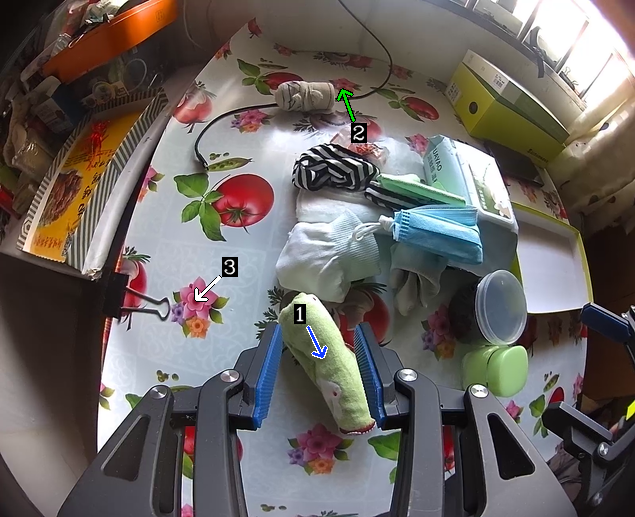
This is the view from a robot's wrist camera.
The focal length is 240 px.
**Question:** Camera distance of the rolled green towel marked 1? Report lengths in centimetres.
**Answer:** 15.9 cm

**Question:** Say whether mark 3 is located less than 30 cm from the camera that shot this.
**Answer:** Yes

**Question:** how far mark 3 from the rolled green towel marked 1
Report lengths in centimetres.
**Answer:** 13.3 cm

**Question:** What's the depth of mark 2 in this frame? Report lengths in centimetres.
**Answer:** 32.7 cm

